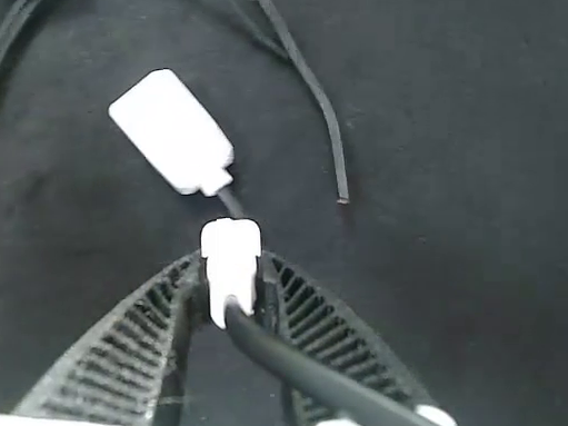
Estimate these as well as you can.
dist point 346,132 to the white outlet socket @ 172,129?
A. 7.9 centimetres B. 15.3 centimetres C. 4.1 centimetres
A

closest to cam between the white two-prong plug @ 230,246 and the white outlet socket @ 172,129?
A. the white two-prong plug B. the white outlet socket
A

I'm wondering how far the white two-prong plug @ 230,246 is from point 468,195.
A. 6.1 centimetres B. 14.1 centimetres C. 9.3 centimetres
B

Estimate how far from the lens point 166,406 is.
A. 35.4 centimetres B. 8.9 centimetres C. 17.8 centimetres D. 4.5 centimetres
B

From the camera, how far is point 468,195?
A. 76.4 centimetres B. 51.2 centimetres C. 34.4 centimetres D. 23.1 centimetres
D

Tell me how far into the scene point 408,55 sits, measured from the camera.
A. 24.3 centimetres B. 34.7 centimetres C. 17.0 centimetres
A

